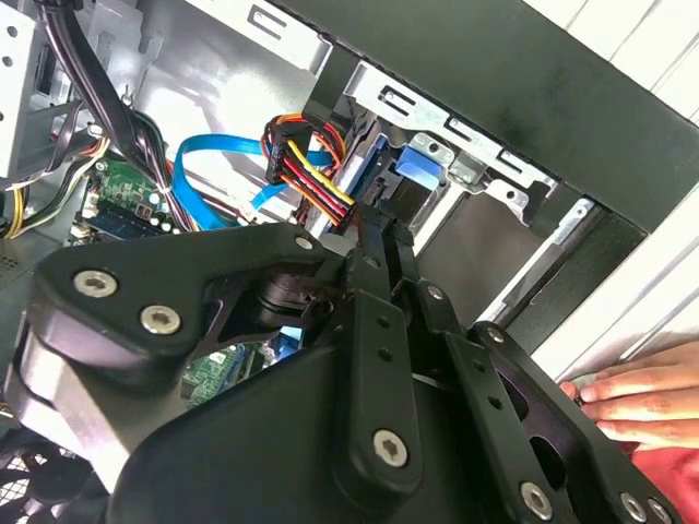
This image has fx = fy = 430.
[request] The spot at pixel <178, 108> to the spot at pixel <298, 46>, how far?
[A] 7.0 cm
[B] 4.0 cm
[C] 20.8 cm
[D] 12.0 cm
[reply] C
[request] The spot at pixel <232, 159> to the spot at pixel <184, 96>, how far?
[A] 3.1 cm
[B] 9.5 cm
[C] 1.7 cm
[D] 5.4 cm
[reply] D
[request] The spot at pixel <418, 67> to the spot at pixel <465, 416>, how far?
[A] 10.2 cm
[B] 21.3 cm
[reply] A
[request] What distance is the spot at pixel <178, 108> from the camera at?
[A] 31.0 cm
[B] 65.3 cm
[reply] A
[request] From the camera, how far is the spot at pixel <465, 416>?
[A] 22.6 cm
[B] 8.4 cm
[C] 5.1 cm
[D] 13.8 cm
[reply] B
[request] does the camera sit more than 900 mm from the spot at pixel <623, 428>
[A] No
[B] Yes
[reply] A
